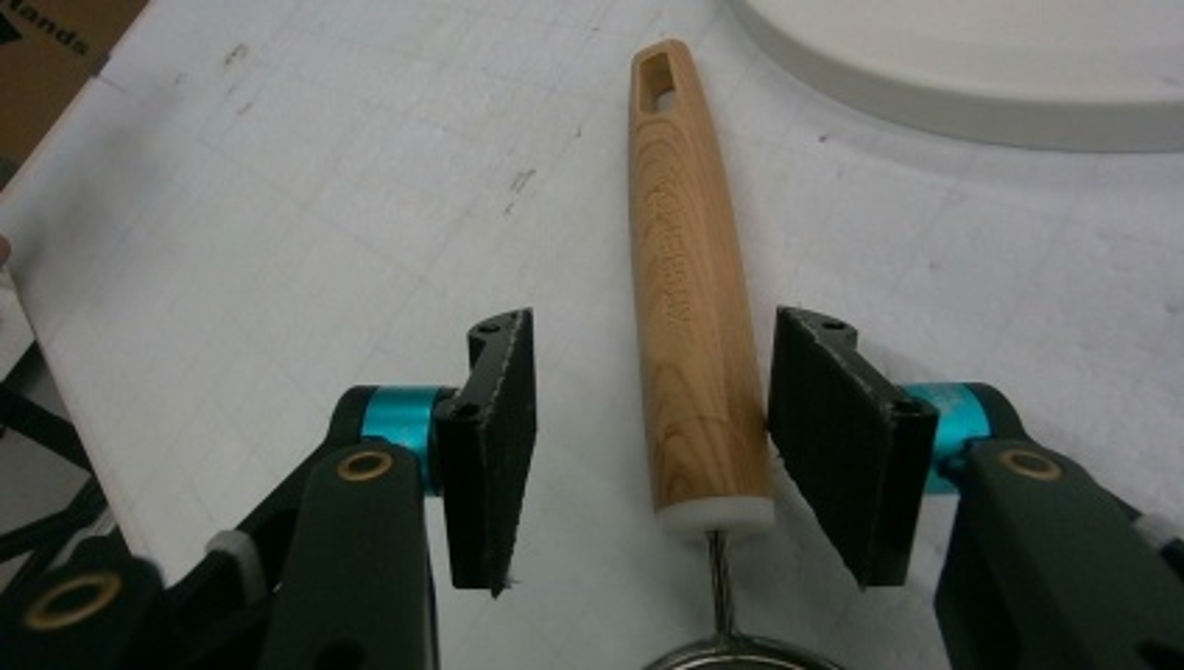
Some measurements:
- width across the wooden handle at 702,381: 2.3 centimetres
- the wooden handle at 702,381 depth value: 11.1 centimetres
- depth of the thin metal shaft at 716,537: 10.5 centimetres
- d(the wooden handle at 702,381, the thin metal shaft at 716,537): 2.7 centimetres
